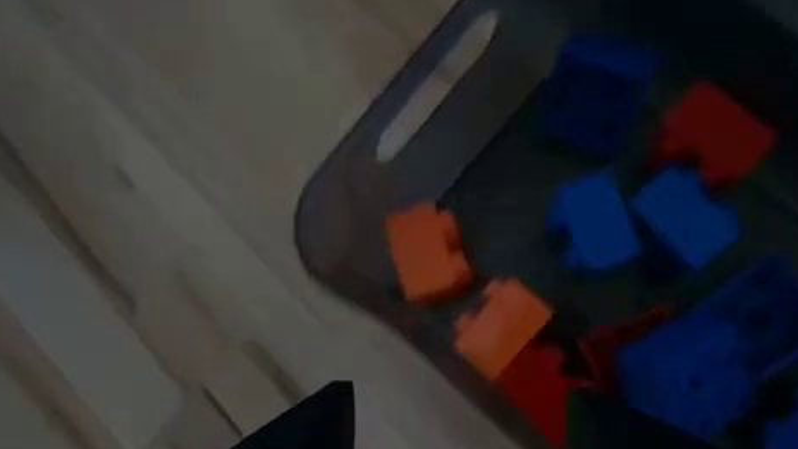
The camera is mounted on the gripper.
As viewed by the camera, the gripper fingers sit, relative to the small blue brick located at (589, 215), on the left.
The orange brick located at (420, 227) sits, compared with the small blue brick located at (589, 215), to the left in the photo.
